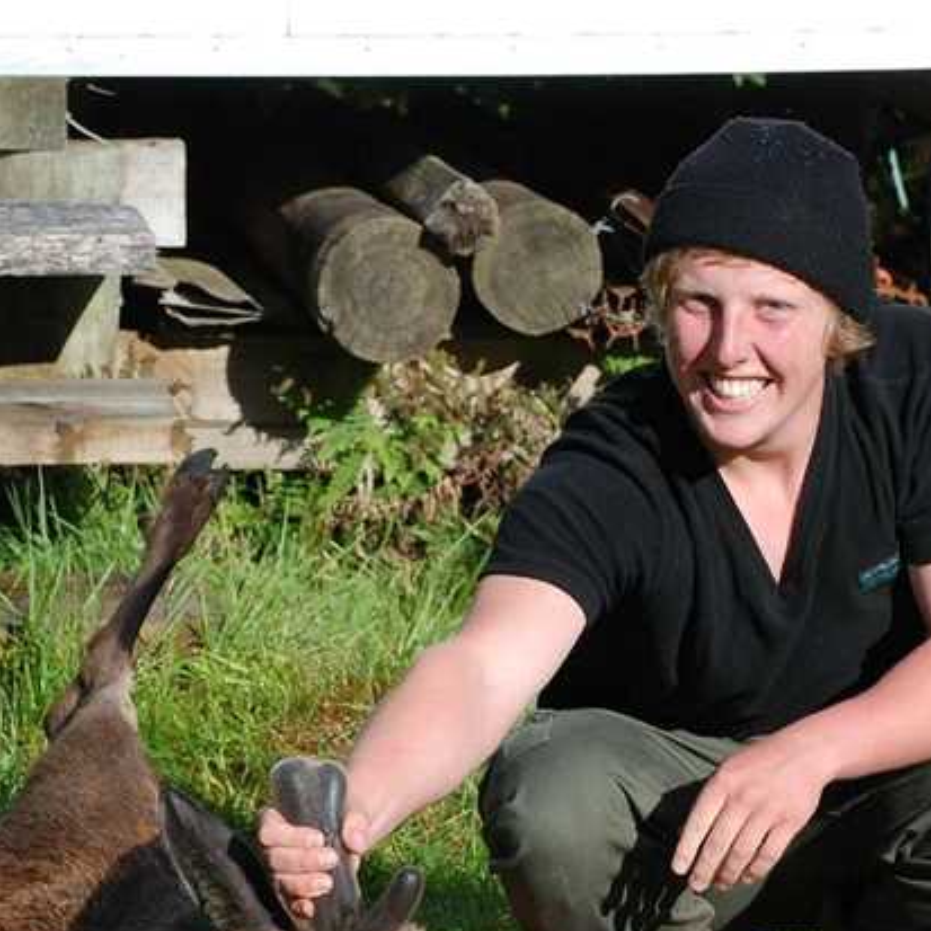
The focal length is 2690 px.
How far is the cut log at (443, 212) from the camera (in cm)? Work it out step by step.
Endpoints: (407, 164), (488, 241)
Real span ≈ 29.1 cm
Apparent span = √((488 − 407)² + (241 − 164)²) = 112 px
Depth = focal length × real span ÷ apparent span = 2690 × 29.1 ÷ 112 = 698.9 cm
